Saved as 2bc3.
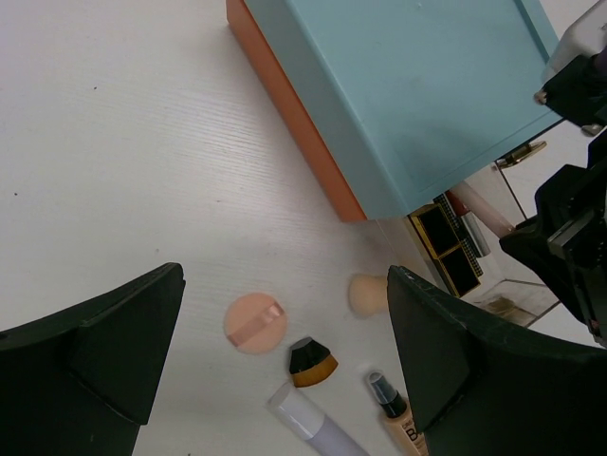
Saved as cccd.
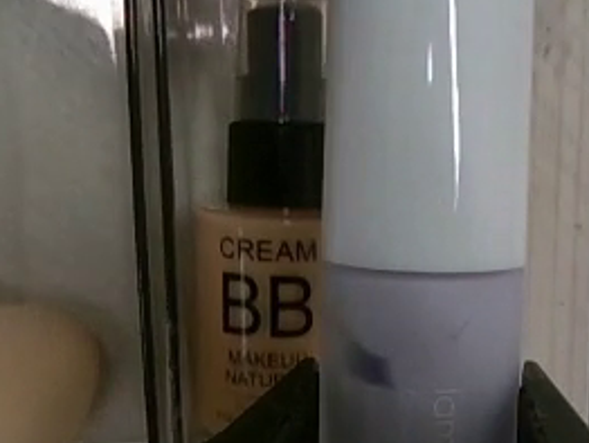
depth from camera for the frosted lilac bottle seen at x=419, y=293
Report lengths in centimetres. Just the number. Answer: 12.2
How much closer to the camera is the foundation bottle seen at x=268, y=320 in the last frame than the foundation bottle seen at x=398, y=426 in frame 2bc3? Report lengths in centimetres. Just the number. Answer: 17.9
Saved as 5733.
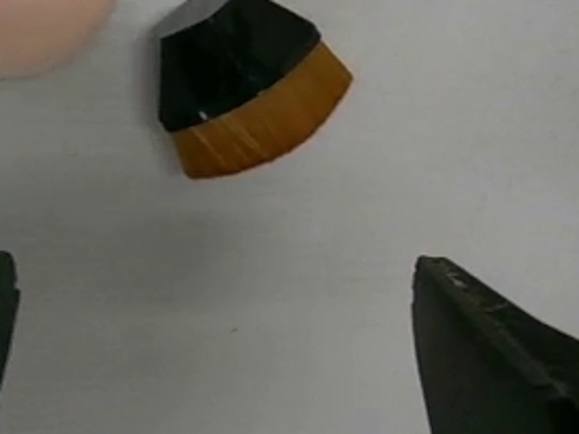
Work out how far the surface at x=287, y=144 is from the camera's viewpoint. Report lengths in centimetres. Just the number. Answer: 19.6
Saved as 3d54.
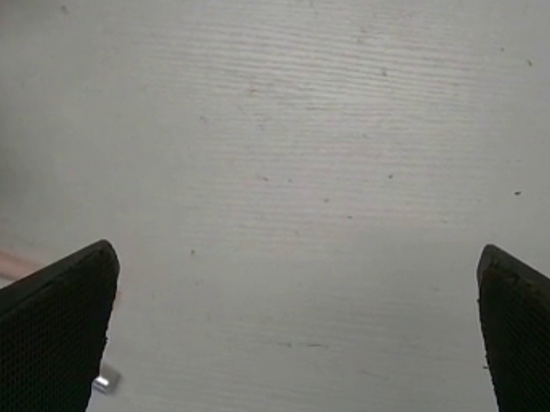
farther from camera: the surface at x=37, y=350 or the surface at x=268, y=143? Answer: surface at x=268, y=143
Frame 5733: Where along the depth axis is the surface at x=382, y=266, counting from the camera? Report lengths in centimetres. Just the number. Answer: 25.1
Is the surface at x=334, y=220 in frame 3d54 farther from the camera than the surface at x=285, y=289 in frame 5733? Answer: yes
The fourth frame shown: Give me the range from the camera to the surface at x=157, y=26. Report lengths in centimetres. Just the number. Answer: 38.1
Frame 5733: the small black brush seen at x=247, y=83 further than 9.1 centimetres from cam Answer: yes
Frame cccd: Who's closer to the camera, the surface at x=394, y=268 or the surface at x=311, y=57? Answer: surface at x=394, y=268
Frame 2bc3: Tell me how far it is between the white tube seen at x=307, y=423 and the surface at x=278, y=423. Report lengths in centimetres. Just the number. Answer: 4.0
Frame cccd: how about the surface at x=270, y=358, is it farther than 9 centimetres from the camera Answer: yes
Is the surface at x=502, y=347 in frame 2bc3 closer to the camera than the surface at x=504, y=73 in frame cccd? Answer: yes
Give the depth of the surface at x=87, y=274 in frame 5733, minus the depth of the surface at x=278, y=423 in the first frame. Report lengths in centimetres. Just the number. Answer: -14.6
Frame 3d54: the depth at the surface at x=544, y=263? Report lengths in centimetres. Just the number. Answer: 33.6
